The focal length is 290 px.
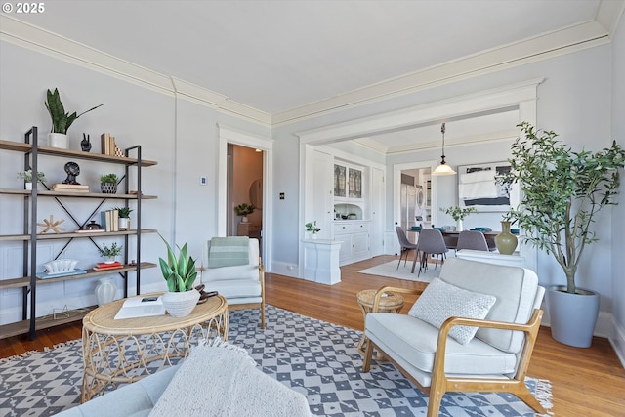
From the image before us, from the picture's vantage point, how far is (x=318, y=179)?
18.2 ft

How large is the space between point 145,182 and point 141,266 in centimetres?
107

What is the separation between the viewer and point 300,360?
2168mm

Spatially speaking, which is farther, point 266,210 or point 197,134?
point 266,210

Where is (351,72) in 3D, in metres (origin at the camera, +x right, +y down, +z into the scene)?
(0.49, -1.71, 3.65)

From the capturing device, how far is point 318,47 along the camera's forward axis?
3.09m

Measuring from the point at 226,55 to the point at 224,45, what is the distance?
0.67ft

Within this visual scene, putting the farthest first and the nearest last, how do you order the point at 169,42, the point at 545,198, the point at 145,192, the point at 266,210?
the point at 266,210 → the point at 145,192 → the point at 169,42 → the point at 545,198

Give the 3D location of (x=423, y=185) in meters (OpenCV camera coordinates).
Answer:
(2.98, -0.63, 7.77)

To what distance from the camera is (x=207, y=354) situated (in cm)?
93

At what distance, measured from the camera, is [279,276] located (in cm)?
501

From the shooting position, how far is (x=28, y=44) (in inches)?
111

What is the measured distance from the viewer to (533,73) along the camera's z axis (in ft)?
9.79

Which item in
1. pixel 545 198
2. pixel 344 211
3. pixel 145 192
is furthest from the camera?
pixel 344 211

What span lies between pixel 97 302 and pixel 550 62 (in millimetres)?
5358

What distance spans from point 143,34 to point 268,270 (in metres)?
3.85

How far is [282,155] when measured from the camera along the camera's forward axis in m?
5.22

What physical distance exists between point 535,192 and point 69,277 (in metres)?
4.38

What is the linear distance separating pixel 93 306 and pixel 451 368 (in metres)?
3.55

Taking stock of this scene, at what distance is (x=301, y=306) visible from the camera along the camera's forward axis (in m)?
3.45

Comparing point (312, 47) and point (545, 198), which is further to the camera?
point (312, 47)

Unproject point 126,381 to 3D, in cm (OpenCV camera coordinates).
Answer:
(-102, 95, 159)

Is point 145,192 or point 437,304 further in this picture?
point 145,192
